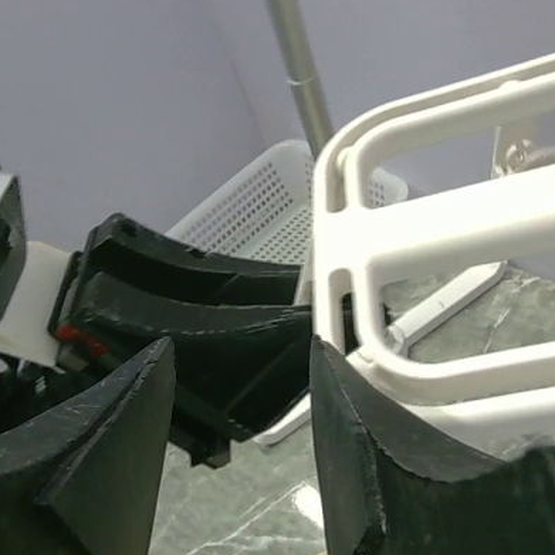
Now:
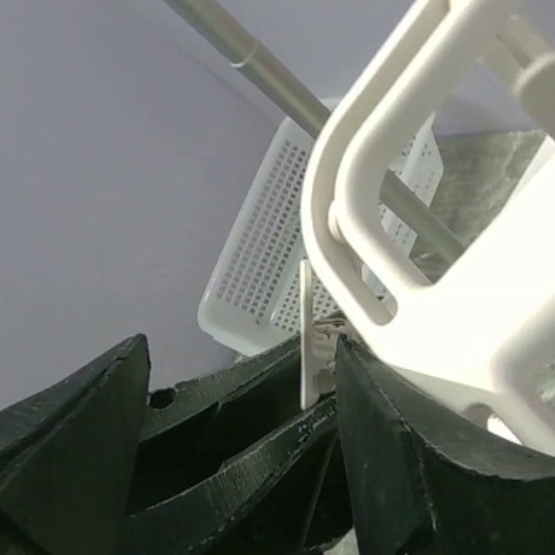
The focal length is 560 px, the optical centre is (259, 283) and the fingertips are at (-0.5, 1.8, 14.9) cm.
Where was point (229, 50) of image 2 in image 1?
[292, 69]
